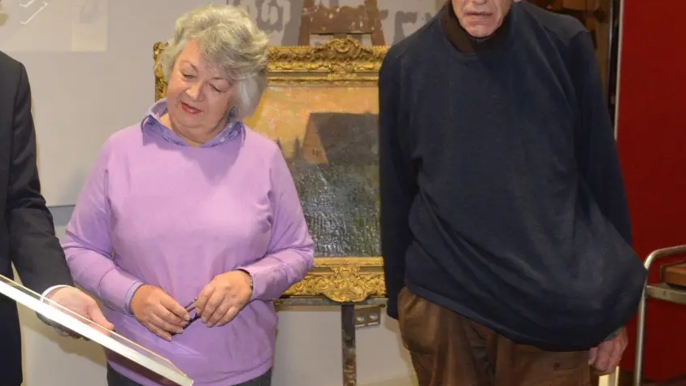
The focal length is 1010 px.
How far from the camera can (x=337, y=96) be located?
3.60 meters

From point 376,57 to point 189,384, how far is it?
224 centimetres

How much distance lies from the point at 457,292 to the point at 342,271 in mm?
1347

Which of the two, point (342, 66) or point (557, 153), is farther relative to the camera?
point (342, 66)

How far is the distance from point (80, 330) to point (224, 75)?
0.70 meters

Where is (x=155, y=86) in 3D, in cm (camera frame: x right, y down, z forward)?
(-65, -37, 350)

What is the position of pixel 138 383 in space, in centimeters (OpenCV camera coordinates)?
(-40, 37, 200)

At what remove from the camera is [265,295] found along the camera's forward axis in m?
2.03

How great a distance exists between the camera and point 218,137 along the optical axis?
2.09 m

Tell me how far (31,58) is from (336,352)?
1814mm

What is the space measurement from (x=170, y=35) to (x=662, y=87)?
188 centimetres

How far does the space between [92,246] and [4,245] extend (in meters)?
0.22

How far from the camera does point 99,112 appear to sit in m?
3.62

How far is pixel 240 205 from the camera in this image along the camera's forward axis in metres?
2.06

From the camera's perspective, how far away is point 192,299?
202 cm

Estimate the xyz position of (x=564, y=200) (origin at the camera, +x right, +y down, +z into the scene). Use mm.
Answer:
(467, 15, 2143)

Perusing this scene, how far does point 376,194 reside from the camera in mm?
3647

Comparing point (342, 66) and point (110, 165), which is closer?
point (110, 165)

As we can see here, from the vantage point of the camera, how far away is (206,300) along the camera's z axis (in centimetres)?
194

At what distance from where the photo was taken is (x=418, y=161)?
7.40 ft

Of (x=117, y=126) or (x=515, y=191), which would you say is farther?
(x=117, y=126)
